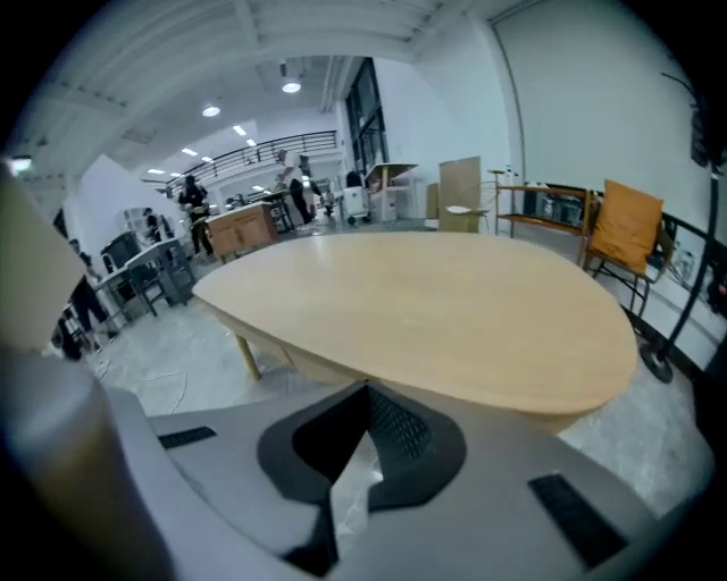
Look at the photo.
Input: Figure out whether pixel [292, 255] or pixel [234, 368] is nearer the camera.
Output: Pixel [292, 255].
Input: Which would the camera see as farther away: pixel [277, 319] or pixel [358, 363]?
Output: Pixel [277, 319].
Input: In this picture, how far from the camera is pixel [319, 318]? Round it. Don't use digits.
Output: Eighteen centimetres.
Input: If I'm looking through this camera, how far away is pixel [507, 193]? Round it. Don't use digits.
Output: One hundred eight centimetres.
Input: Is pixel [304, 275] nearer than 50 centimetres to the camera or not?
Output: Yes.
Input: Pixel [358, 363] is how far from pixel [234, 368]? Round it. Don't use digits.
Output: Eighty-eight centimetres.
